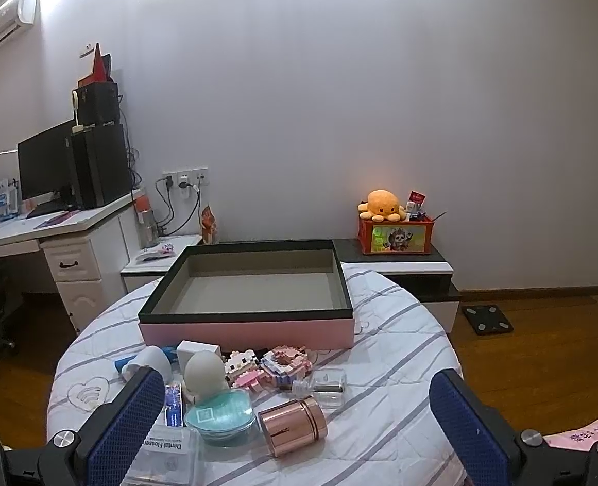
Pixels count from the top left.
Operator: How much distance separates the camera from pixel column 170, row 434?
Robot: Pixel column 170, row 434 lies at roughly 22.7 cm from the camera.
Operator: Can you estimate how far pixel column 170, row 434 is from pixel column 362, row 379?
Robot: Taking depth into account, pixel column 362, row 379 and pixel column 170, row 434 are 21.6 cm apart.
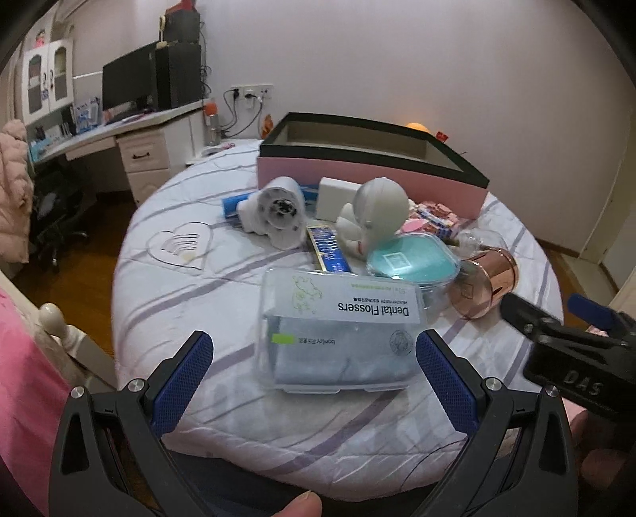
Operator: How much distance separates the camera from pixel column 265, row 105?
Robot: Pixel column 265, row 105 lies at roughly 118.1 cm from the camera.
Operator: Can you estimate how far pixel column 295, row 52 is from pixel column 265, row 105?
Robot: Taking depth into account, pixel column 265, row 105 and pixel column 295, row 52 are 36.9 cm apart.
